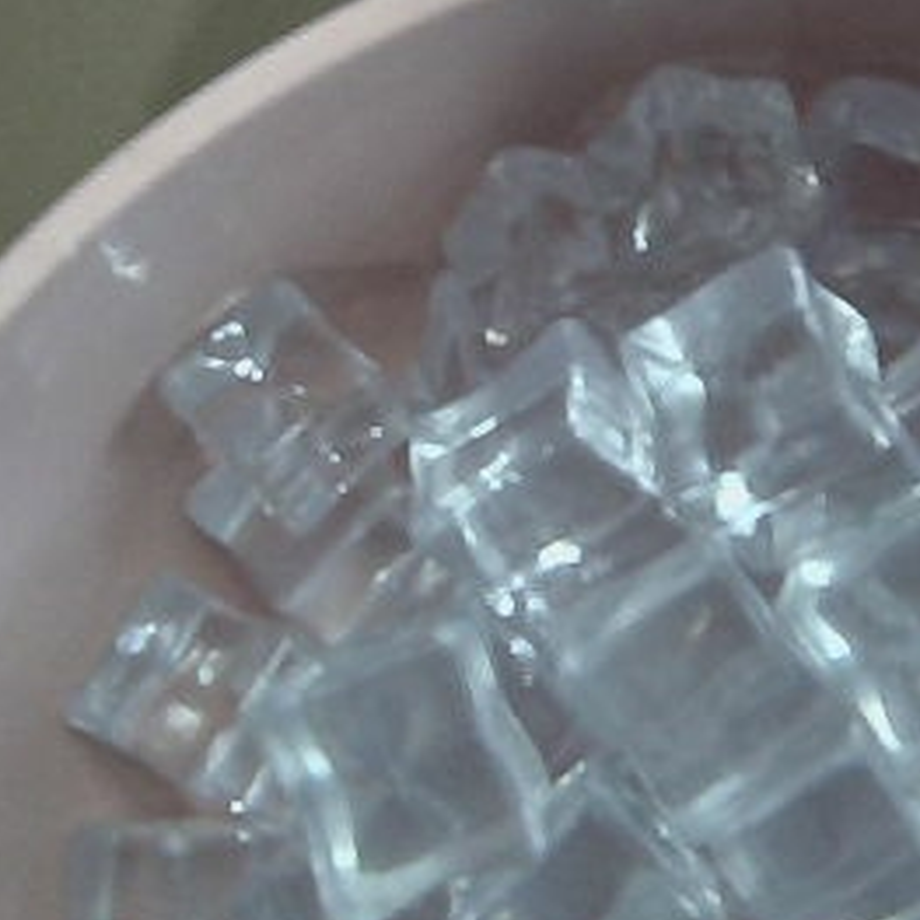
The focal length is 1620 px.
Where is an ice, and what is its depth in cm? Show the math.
Pixel: (404, 760)
Endpoints: (298, 813), (509, 710)
Apparent span = √((509 − 298)² + (813 − 710)²) = 235 px
True span ≈ 2.4 cm
Depth = focal length × true span ÷ apparent span = 1620 × 2.4 ÷ 235 = 16.5 cm
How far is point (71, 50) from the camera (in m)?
0.220
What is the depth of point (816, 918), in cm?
17.4
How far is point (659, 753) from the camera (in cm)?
17.1
